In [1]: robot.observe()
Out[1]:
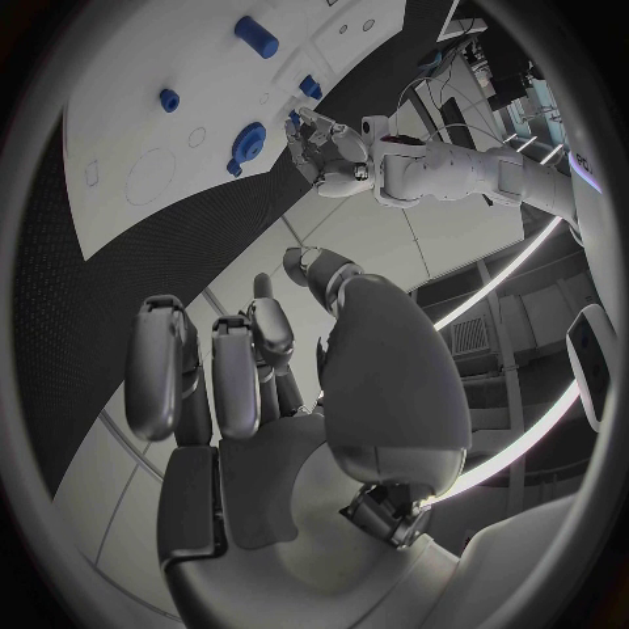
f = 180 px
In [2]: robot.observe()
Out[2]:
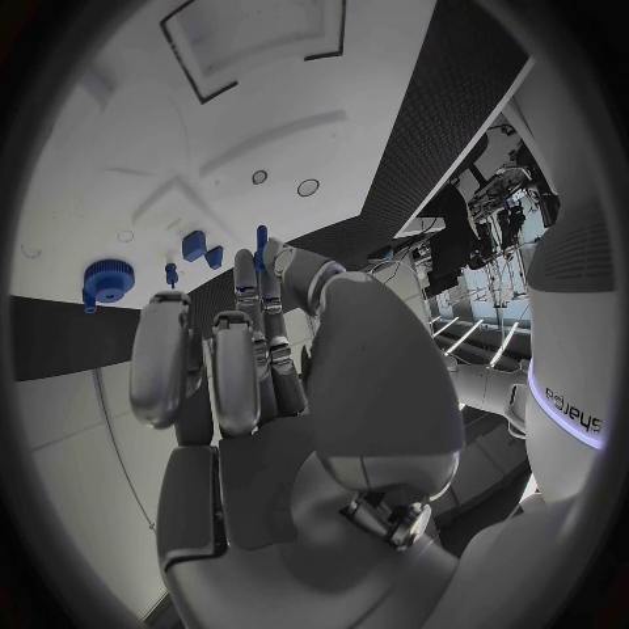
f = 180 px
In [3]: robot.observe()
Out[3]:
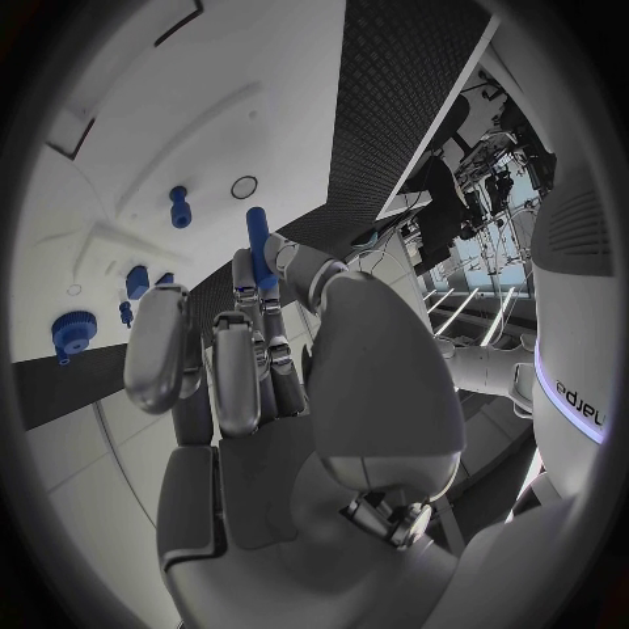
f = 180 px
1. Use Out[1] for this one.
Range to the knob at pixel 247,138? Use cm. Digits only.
19.3
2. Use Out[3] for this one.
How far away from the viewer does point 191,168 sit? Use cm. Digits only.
8.0
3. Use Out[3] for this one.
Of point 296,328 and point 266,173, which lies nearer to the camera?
point 266,173
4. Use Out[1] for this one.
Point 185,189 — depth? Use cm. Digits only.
18.5
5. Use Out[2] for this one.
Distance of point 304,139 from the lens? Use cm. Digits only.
10.5
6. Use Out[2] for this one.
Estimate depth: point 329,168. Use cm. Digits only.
14.2
